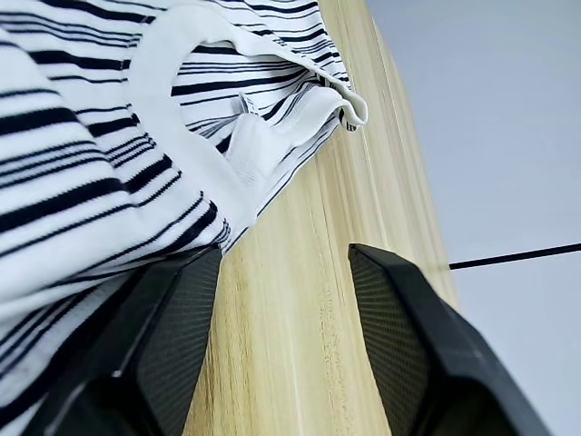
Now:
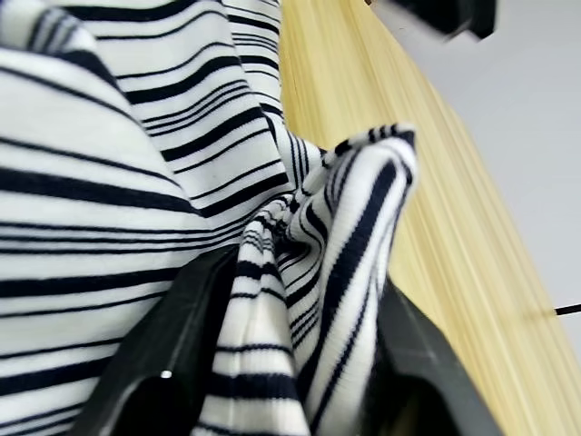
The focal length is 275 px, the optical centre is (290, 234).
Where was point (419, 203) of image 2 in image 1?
[334, 156]
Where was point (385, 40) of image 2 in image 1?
out of view
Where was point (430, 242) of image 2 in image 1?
[338, 201]
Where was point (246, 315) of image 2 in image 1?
out of view
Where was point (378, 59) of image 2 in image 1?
out of view
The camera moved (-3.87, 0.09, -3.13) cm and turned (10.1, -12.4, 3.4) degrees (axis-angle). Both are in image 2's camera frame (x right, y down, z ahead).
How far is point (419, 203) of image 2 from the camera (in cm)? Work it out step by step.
Same point in image 1: (334, 156)
Lens distortion: small
Without the rotation = (334, 156) rotated by (-10.1, 12.4, -3.4) degrees = (392, 199)
Shift in x = 392 − 419 = -27 px
Pixels from centre = 392 − 290 = 102 px
Depth = (focal length × move right − pixels from centre × move ahead) / shift = (275 × (-3.87) − 102 × (-3.13)) / (-27) = (-1064.25 − (-319.26)) / (-27) = -744.99 / (-27) = 27.6 cm
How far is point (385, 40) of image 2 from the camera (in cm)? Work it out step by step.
Same point in image 1: out of view, so can't triangulate
Estimated depth ≈ 48.5 cm
